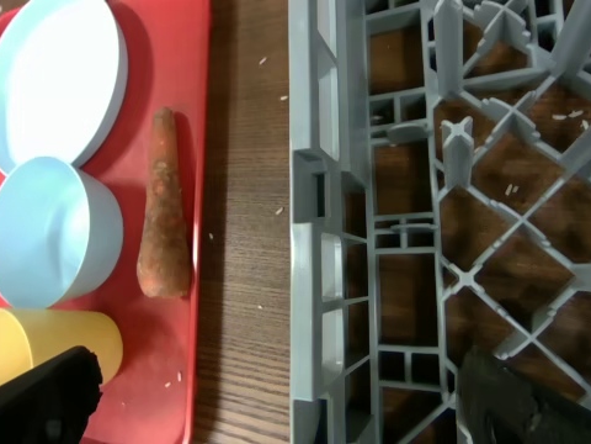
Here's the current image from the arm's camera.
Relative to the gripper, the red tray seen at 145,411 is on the left.
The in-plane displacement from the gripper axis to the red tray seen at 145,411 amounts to 9.8 cm left and 17.9 cm down.
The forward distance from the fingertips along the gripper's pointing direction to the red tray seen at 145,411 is 13.7 cm.
